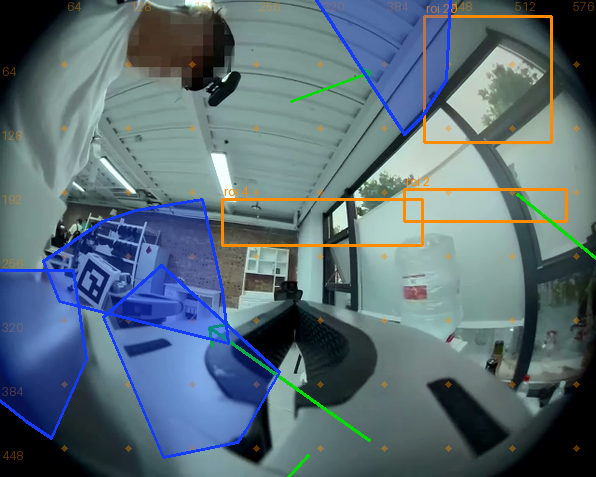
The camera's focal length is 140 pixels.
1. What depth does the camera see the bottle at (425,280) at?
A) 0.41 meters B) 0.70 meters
A
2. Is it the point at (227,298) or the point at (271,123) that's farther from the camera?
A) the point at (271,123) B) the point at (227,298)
B
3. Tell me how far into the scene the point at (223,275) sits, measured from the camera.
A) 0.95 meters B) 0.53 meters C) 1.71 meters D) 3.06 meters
D
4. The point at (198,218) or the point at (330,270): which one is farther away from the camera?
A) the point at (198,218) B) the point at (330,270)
A
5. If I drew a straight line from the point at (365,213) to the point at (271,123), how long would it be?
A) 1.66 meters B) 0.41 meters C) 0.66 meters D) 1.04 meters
A
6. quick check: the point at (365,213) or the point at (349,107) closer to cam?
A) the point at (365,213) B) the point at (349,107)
B
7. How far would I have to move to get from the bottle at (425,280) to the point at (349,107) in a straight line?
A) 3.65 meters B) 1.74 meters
B
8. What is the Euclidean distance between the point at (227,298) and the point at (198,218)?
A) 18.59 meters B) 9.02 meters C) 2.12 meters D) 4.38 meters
C
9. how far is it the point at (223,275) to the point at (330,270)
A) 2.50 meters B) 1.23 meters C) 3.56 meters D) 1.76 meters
A
